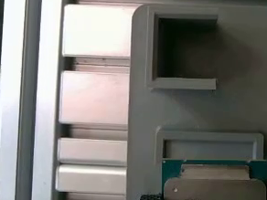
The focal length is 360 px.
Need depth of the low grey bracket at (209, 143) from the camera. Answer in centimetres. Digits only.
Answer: 19.6
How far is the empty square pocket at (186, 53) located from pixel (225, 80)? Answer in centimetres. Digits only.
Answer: 2.7
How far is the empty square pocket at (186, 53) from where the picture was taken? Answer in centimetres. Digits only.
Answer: 20.4
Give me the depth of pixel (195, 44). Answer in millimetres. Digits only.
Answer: 203
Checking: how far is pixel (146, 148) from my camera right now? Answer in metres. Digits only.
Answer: 0.211
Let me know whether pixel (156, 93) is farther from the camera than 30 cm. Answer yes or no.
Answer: No
